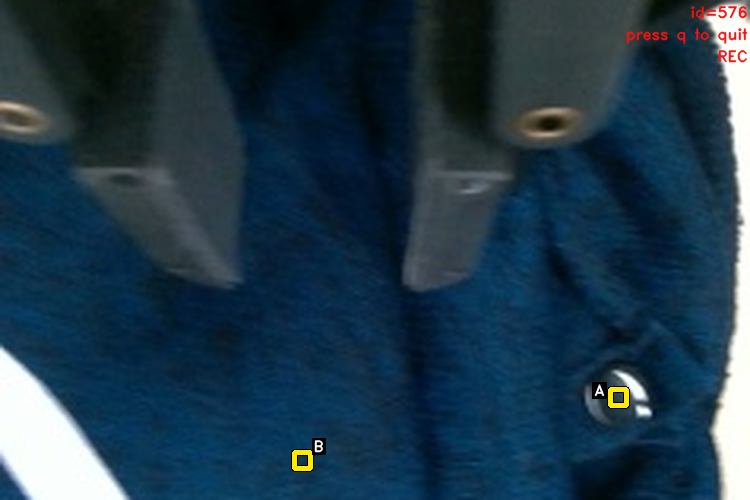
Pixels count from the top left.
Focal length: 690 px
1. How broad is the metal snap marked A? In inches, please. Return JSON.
{"estimate_in": 0.5}
